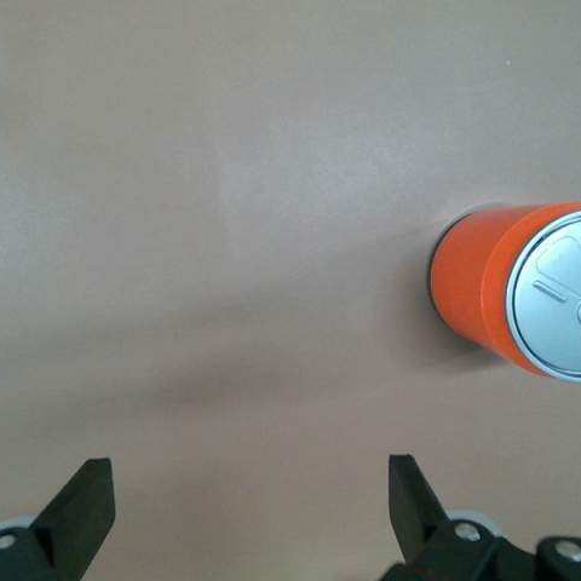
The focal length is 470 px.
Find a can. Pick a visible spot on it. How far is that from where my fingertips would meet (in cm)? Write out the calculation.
Where the fingertips would meet: at (251, 462), depth ≈ 16.4 cm
Can: at (552, 285), depth ≈ 43.4 cm
Ahead = object depth − fingertip depth = 43.4 − 16.4 = 27.0 cm
Right of the fingertips ≈ 26.3 cm
Down from the fingertips ≈ -6.7 cm
Distance = √(ahead² + right² + down²) = √(27.0² + 26.3² + (-6.7)²) = 38.3 cm
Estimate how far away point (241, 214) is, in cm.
62.2
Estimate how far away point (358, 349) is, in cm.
64.9
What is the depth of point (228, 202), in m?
0.62
